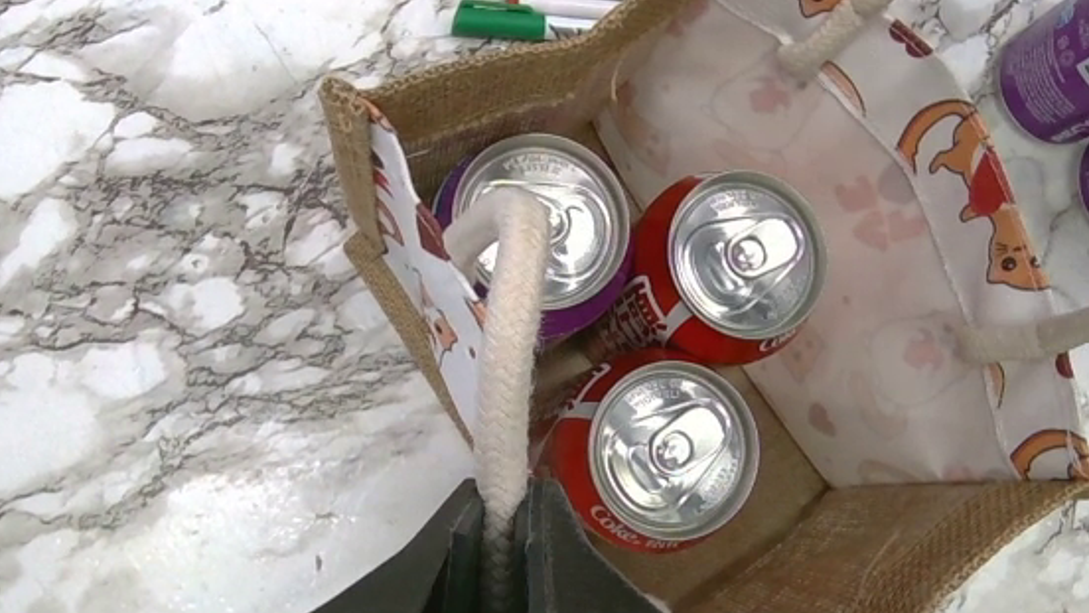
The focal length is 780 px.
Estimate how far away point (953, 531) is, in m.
0.224
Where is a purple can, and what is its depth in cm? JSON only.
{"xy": [1086, 66], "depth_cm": 34.8}
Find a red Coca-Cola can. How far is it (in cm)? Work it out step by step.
Location: (723, 290)
Edge pixels: (636, 264), (826, 271)
Span in pixels = √((826 - 636)² + (271 - 264)²) = 190 px
Actual span ≈ 6.1 cm
Distance from the camera = focal length × actual span / span in pixels = 780 × 6.1 / 190 = 25.0 cm
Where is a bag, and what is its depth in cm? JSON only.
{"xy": [920, 424], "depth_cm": 26.8}
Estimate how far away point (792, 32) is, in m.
0.235
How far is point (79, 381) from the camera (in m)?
0.310
